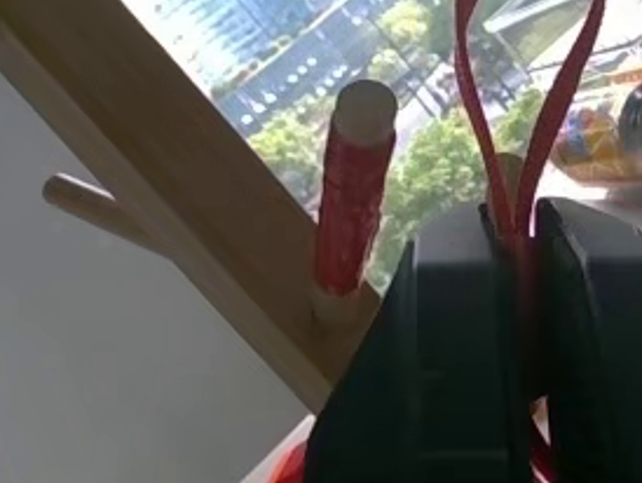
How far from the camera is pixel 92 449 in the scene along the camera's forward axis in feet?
2.65

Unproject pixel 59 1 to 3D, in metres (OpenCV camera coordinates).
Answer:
(-0.050, -0.047, 0.181)

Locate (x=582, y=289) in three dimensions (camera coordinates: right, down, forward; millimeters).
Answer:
(22, 4, 75)

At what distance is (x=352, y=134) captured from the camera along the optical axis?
6.45 inches

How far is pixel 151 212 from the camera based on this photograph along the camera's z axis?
0.19 meters

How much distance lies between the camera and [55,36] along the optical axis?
180 mm

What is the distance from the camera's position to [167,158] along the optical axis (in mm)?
182

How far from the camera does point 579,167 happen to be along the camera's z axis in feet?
1.98

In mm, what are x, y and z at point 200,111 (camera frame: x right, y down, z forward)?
(-24, -26, 186)

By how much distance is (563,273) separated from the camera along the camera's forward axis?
0.264 feet

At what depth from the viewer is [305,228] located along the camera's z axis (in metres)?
0.19

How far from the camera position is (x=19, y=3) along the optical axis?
0.588 ft
